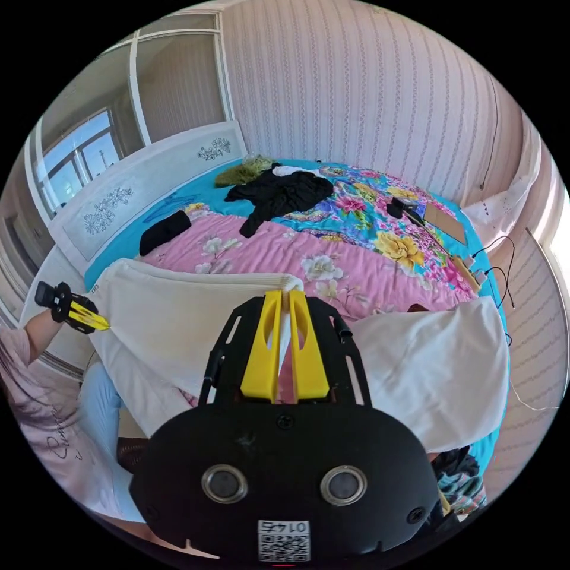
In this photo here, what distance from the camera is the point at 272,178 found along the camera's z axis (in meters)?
0.843

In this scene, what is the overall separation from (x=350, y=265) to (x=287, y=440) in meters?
0.477

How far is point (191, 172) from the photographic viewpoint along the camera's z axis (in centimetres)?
102.9

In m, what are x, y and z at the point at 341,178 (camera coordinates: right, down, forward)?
(0.341, -0.715, 0.876)

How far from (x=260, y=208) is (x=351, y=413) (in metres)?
0.758

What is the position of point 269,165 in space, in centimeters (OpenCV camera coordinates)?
(-11.7, -86.9, 95.7)

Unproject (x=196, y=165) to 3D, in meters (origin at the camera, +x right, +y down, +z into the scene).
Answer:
(-0.751, -1.051, 1.035)

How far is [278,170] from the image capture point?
3.001ft

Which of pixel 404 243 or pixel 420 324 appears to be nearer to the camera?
pixel 420 324

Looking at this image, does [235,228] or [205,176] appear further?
[205,176]

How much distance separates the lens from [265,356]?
7.3 centimetres

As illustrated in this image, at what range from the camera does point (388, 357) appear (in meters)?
0.185

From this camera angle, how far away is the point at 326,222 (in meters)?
0.614

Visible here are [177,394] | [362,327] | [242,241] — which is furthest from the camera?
[242,241]

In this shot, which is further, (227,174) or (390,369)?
(227,174)

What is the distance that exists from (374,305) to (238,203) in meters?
0.766

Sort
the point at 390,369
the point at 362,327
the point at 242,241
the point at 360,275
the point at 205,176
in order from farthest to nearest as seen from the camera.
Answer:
1. the point at 205,176
2. the point at 242,241
3. the point at 360,275
4. the point at 362,327
5. the point at 390,369

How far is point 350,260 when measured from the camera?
474 millimetres

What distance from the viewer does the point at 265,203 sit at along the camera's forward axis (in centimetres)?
68.2

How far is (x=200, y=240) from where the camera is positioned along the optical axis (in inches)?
23.62

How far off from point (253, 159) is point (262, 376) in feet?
4.321

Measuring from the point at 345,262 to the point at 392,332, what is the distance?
0.305m

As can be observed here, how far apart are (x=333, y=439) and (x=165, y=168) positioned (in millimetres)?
1564
